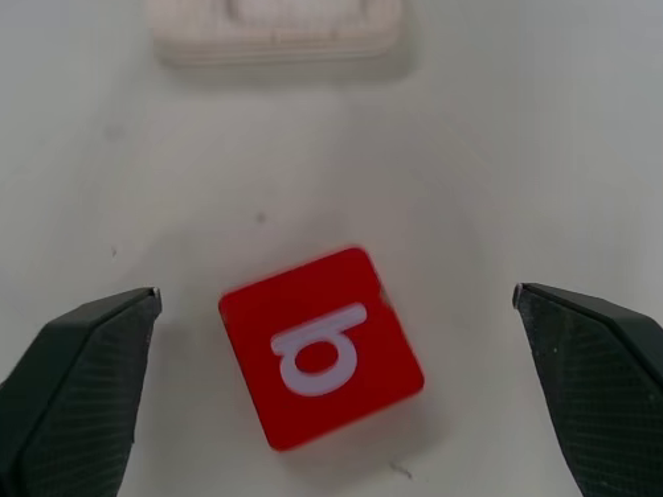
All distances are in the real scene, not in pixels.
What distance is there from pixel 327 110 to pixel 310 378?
0.065 meters

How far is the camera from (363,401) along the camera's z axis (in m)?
0.096

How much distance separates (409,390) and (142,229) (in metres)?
0.066

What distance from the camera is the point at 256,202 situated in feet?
0.390

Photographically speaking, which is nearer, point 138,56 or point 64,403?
point 64,403

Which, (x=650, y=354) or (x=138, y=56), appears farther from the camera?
(x=138, y=56)

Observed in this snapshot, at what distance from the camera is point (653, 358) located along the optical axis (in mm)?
68

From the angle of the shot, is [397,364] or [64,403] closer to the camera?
[64,403]

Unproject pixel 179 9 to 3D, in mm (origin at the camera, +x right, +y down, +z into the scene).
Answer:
(-34, -54, 117)

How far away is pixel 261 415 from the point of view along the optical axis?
9.3 centimetres

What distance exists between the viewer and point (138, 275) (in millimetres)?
111

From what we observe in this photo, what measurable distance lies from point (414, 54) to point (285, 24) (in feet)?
0.111

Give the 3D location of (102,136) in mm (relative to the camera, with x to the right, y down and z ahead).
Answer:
(-52, -25, 117)

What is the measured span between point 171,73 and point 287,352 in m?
0.072

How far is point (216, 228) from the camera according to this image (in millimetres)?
116

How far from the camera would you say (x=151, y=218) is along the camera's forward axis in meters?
0.115

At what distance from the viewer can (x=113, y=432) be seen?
77 millimetres

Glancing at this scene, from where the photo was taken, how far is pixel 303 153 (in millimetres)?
123

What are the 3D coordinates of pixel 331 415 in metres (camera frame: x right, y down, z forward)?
(0.000, 0.031, 0.095)

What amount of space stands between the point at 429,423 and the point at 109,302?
0.067 m

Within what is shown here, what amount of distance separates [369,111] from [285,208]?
0.032m
